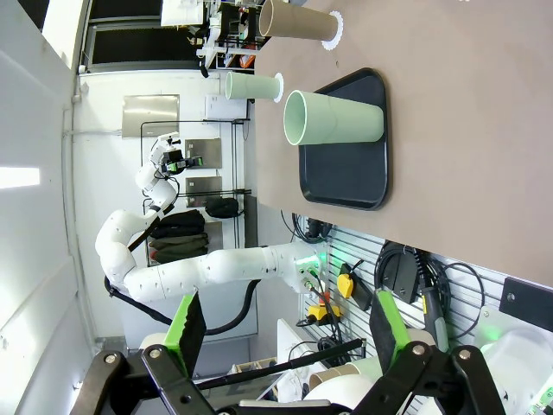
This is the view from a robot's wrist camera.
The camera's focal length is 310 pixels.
Query: compared to the black tray at 342,175, is the cup farther from or closer to the camera?
[a] farther
[b] closer
Result: b
Query: Suppose the fingers open to 20 centimeters. Is the cup too wide to slip between them?
[a] No
[b] Yes
Result: a
